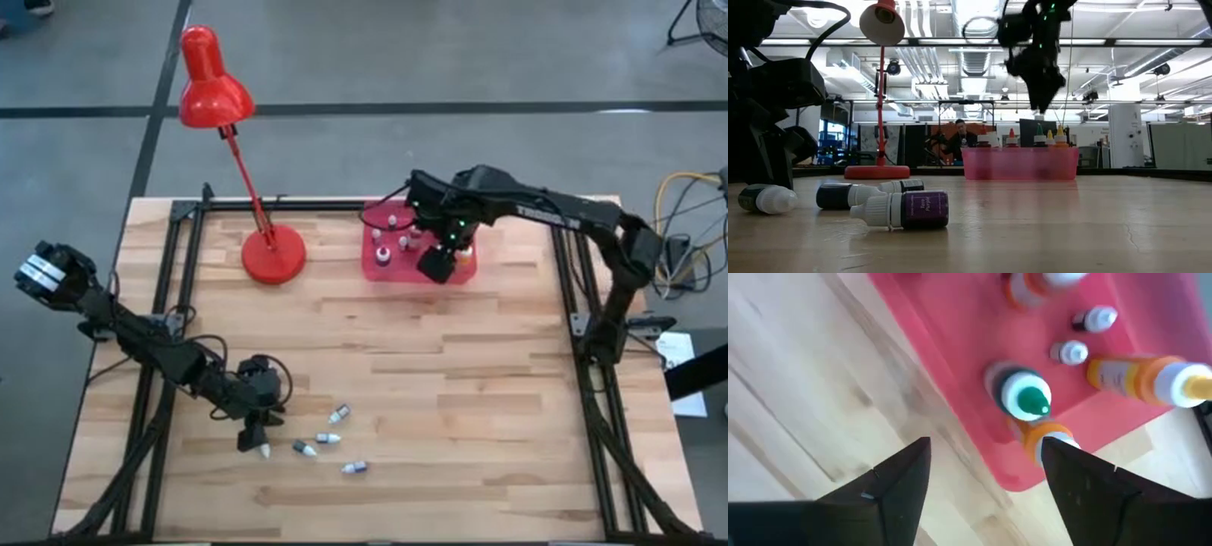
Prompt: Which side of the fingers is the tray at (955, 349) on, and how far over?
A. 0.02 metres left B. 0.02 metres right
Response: A

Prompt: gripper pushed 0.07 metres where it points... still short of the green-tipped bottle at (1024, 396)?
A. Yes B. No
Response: B

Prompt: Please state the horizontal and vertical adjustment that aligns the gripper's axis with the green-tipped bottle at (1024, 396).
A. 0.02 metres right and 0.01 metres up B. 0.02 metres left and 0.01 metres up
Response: A

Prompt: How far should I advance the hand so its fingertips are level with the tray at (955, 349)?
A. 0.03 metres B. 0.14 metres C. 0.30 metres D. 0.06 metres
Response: B

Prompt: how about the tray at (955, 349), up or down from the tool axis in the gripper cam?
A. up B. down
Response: A

